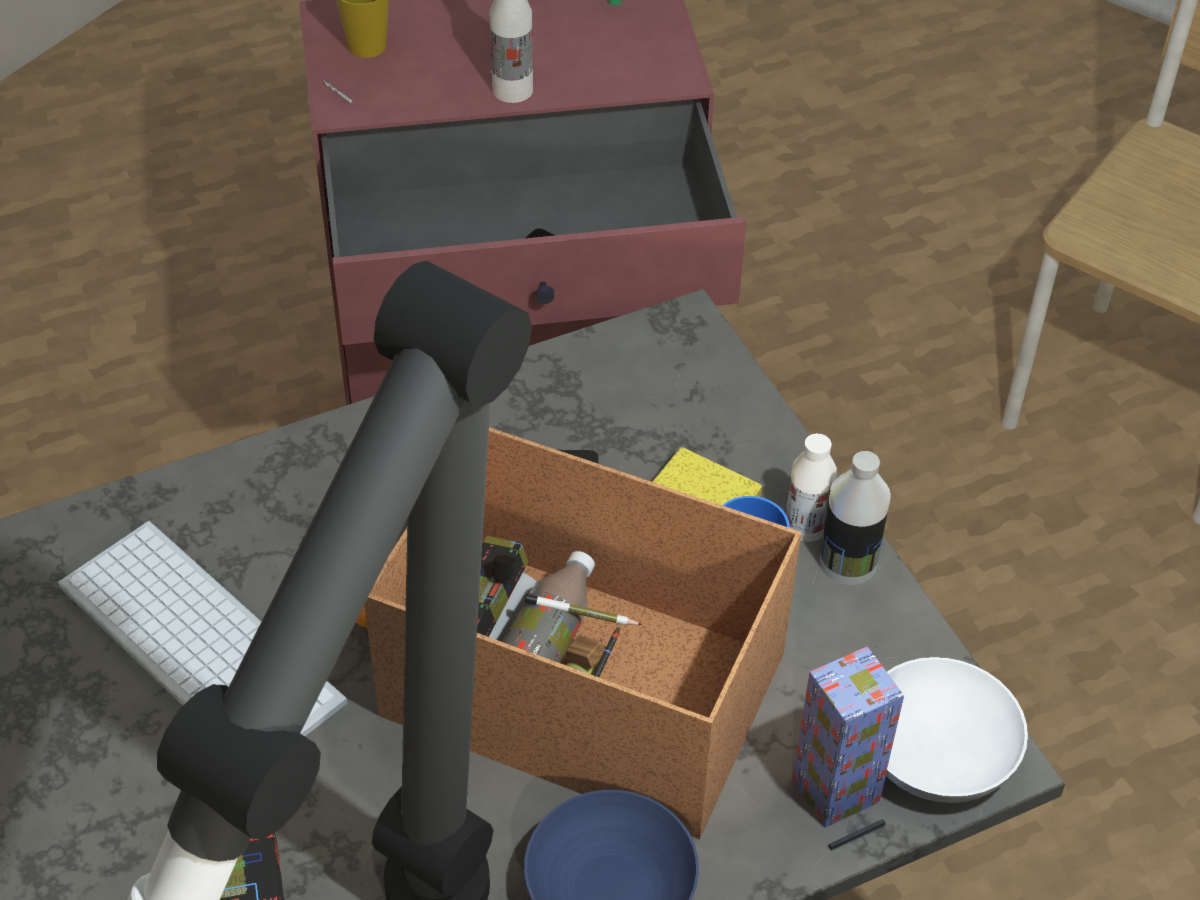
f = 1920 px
Ranking the box at (846, 735) and the bottle at (811, 488) by distance from the camera, which comes out farther? Answer in JSON.
Answer: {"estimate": "bottle"}
what is distance of the keyboard at (172, 616) to the camera
Give it in metres. Answer in JSON.
Answer: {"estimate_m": 2.18}
Give me the depth of the spot at pixel (464, 375). Give it in metres. Answer in JSON.
Answer: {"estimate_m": 1.42}
Which is farther out, the spot at pixel (1059, 401) or the spot at pixel (726, 647)? Answer in JSON.
Answer: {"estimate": "spot at pixel (1059, 401)"}
Find the depth of the spot at pixel (483, 714). Give it in metres. Answer in JSON.
Answer: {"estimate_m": 2.02}
Distance of the spot at pixel (822, 751) from camera < 4.7 meters? Answer in JSON.
Answer: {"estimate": true}
Check: the spot at pixel (86, 291) nearer than 2 meters to camera? Answer in JSON.
Answer: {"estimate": false}
Measure the straight-line distance from the box at (846, 735) to the bottle at (811, 488). Give it in metres. Answer in JSON.
Answer: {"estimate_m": 0.39}
